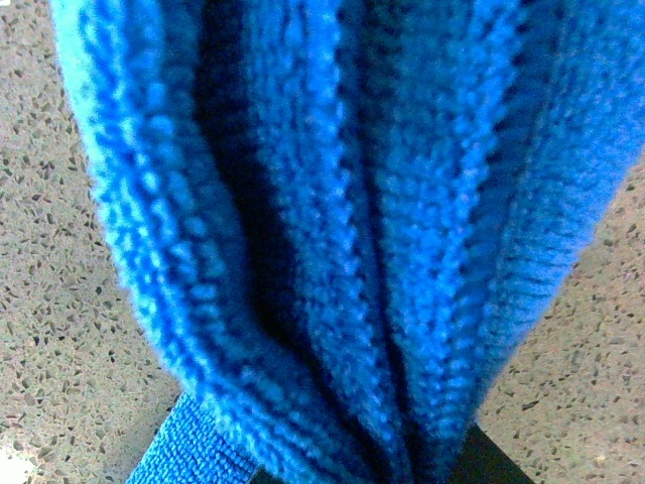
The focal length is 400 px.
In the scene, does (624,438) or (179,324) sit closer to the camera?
(179,324)

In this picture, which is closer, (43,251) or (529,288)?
(529,288)

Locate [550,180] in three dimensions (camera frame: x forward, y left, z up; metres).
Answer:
(0.065, -0.037, 0.011)

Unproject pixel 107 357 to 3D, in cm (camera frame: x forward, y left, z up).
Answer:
(12.2, 6.6, -3.4)

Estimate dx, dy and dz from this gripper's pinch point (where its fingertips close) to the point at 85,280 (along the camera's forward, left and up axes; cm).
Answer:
(2.2, 8.1, 1.2)

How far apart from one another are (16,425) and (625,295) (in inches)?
7.76

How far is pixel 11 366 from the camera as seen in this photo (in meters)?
0.12

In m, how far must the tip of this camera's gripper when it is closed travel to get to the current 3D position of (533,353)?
0.07

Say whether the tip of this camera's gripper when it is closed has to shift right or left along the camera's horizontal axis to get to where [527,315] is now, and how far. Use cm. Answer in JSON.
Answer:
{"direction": "right", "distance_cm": 2.7}

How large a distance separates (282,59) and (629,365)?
147 millimetres

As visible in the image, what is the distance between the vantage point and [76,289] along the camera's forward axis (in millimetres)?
122

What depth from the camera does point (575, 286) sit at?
0.434ft

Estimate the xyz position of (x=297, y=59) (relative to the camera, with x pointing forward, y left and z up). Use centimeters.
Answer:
(5.5, 0.3, 2.6)

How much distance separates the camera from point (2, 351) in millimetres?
120

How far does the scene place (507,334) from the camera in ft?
0.22

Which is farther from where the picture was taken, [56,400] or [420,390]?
[56,400]

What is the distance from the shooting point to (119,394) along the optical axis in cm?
12.1

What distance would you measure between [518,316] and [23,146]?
0.473ft

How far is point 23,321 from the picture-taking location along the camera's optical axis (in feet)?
0.40

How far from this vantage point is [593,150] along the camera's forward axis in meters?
0.07

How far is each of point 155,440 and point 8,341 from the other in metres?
0.05

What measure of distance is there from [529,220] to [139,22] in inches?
2.48

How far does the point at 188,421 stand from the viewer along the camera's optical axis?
0.11 meters

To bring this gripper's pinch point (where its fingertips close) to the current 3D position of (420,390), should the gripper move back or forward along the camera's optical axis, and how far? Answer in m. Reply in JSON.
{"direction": "back", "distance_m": 0.036}
